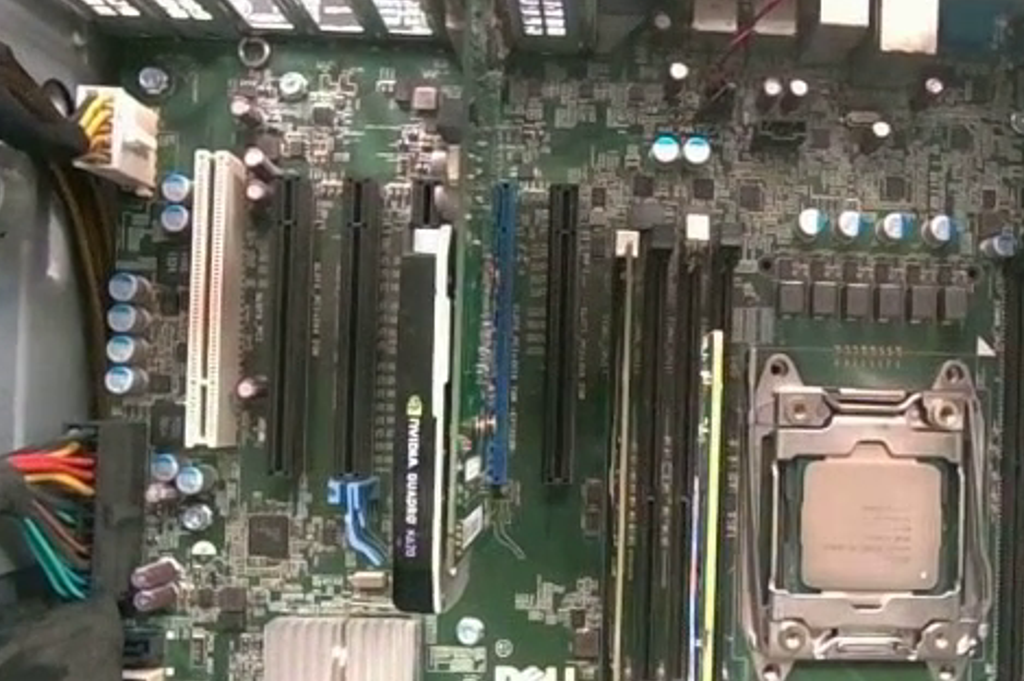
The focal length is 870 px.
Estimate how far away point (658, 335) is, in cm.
26.3
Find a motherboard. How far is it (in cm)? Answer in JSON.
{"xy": [562, 385], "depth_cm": 26.4}
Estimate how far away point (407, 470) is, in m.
0.195
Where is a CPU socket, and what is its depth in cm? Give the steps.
Position in the image: (867, 566)
Opposite edges: (865, 389), (865, 660)
Size in pixels = 660 − 389 = 271 px
Real size ≈ 8.3 cm
Distance = focal length × real size / size in pixels = 870 × 8.3 / 271 = 26.6 cm
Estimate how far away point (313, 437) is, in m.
0.262
